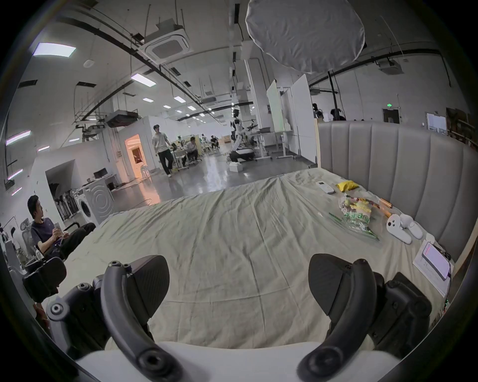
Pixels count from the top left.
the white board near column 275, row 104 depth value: 344.4 centimetres.
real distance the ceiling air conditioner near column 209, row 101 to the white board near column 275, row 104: 475.0 centimetres.
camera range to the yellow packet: 59.4 centimetres.
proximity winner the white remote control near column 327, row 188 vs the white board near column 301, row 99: The white remote control.
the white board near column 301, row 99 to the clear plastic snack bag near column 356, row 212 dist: 281.6 centimetres.
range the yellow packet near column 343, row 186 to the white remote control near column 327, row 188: 9.0 centimetres.
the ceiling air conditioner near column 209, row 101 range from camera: 656.1 centimetres.
